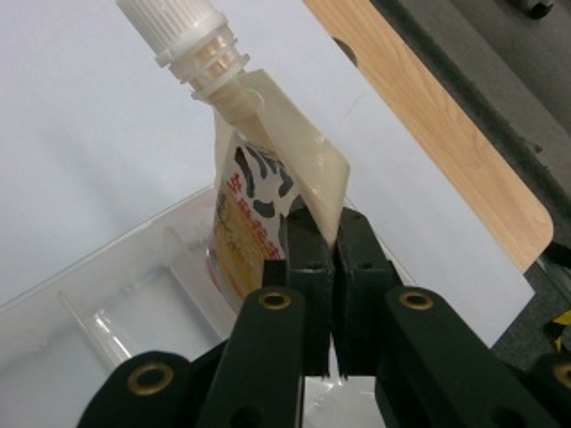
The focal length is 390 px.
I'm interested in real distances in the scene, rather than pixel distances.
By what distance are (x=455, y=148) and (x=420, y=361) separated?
33.6 centimetres

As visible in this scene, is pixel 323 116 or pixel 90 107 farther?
pixel 323 116

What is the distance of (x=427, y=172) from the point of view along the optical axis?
0.310 m

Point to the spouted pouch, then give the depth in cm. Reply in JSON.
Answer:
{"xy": [270, 188], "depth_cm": 11.3}

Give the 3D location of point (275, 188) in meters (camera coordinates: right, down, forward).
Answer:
(-0.003, -0.007, 0.110)

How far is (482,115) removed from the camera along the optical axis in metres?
1.252

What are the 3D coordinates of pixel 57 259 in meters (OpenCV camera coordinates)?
(-0.128, 0.026, 0.219)

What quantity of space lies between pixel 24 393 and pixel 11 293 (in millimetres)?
52

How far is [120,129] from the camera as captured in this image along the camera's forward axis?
0.253 metres

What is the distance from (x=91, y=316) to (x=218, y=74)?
17.4 centimetres

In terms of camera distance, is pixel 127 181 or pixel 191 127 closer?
pixel 127 181

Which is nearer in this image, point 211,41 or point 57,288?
point 211,41

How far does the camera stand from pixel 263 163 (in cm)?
11.1

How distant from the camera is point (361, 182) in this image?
0.950 feet

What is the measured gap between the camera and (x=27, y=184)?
0.227m

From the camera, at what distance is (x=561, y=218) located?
3.931 ft

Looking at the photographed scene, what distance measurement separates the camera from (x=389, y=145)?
308mm

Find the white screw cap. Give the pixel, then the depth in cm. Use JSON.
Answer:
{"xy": [170, 31], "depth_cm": 8.8}

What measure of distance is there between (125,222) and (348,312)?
0.628 ft
